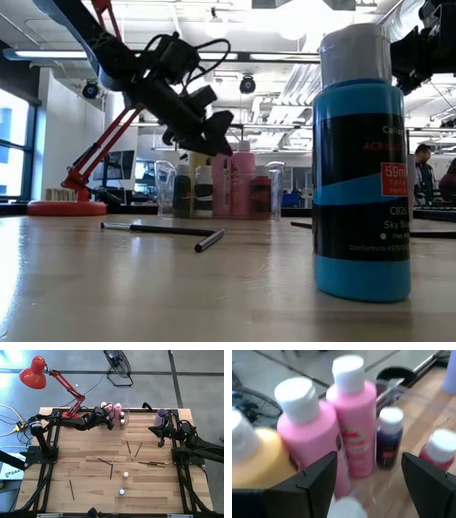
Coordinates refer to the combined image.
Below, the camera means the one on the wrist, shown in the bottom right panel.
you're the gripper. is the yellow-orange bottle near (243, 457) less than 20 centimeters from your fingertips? yes
